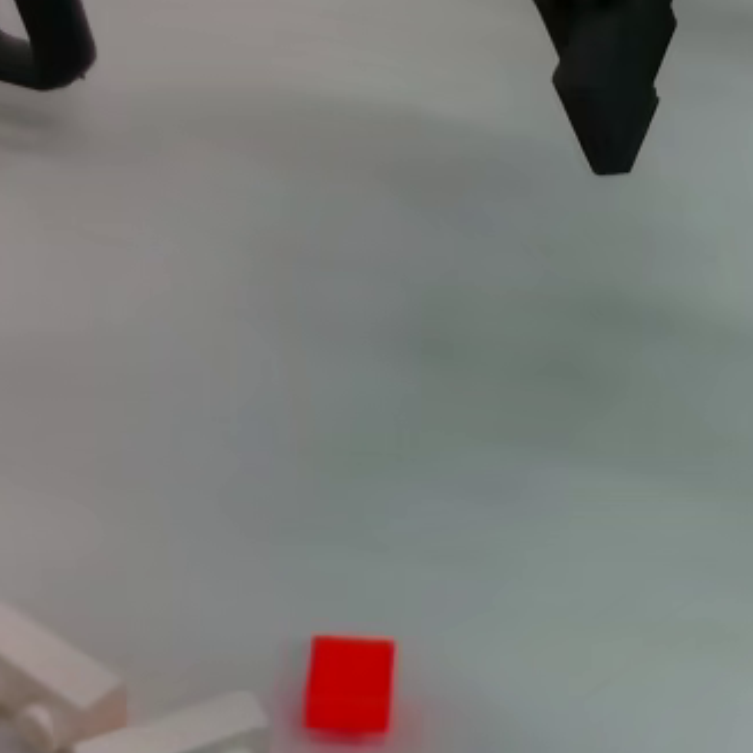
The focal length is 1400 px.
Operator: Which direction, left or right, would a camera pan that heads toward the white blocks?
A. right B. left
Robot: B
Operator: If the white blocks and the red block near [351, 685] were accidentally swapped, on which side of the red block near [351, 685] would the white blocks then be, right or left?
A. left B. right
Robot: B
